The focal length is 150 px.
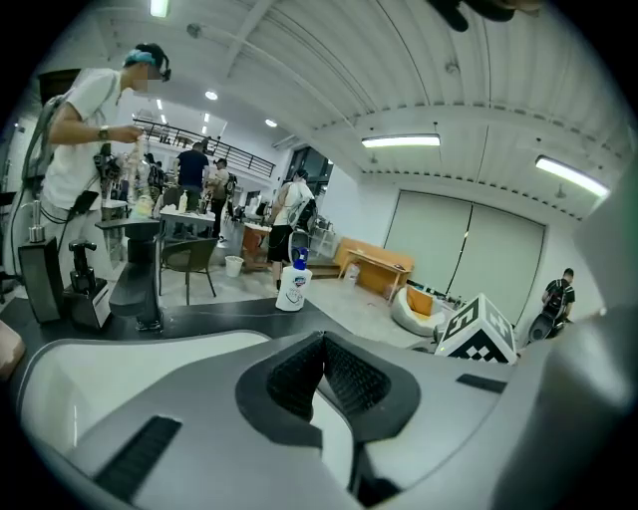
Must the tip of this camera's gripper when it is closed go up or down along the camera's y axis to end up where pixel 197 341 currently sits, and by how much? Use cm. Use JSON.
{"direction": "down", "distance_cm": 9.0}

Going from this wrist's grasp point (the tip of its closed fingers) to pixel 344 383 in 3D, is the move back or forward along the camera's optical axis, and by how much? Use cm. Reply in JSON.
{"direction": "back", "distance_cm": 2.9}

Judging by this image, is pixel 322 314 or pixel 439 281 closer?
pixel 322 314

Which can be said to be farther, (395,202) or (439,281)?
(395,202)

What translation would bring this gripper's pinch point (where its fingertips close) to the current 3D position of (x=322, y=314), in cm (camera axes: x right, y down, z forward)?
(-0.8, 10.4, 30.3)

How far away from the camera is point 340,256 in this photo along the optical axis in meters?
4.073

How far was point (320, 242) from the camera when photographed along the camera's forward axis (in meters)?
4.037

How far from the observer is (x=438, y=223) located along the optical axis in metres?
2.869

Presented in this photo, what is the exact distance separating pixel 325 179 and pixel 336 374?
5682 mm

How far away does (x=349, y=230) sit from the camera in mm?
4128

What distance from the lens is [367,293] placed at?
10.340 feet

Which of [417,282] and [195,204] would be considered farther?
[417,282]

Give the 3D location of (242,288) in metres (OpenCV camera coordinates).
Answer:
(-1.033, 0.383, 1.801)

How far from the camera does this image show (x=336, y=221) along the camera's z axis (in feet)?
14.351

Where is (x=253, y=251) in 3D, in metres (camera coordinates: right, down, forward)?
(-1.100, -0.119, 2.284)

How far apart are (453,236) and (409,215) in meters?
1.117

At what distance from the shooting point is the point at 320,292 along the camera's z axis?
2.501 meters

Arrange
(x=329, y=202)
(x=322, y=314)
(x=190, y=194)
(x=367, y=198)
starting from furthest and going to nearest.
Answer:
(x=329, y=202), (x=367, y=198), (x=190, y=194), (x=322, y=314)

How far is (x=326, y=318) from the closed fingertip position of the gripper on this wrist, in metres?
0.309

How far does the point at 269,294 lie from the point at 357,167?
3707 millimetres

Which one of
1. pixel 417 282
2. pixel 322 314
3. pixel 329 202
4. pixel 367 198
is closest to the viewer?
pixel 322 314

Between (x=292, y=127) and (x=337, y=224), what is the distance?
2.759 metres

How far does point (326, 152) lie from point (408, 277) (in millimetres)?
3373

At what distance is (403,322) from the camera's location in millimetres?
2047

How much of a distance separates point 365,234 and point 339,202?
1.299 m

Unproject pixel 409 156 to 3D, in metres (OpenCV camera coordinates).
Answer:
(1.701, -2.010, 2.381)

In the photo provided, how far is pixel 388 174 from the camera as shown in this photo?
336.8cm
